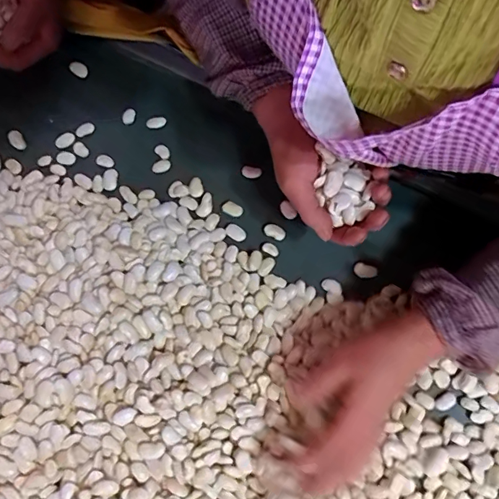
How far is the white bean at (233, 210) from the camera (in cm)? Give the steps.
Opposite edges: (223, 204), (241, 215)
Real size: about 2.1 cm
Size in pixels = sqrt((241 - 223)^2 + (215 - 204)^2) = 21 px
Focal length: about 460 px
Depth = focal length * real size / size in pixels = 460 * 2.1 / 21 = 46.0 cm
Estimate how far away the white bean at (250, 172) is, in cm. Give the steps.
Opposite edges: (240, 170), (261, 175)
Real size: about 2.1 cm
Size in pixels = sqrt((261 - 240)^2 + (175 - 170)^2) = 22 px
Depth = focal length * real size / size in pixels = 460 * 2.1 / 22 = 43.9 cm
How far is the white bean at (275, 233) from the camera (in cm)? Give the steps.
Opposite edges: (263, 226), (285, 237)
Real size: about 2.4 cm
Size in pixels = sqrt((285 - 263)^2 + (237 - 226)^2) = 25 px
Depth = focal length * real size / size in pixels = 460 * 2.4 / 25 = 44.2 cm
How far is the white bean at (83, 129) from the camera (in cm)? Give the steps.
Opposite edges: (75, 133), (94, 125)
Real size: about 2.1 cm
Size in pixels = sqrt((94 - 75)^2 + (133 - 125)^2) = 21 px
Depth = focal length * real size / size in pixels = 460 * 2.1 / 21 = 46.0 cm
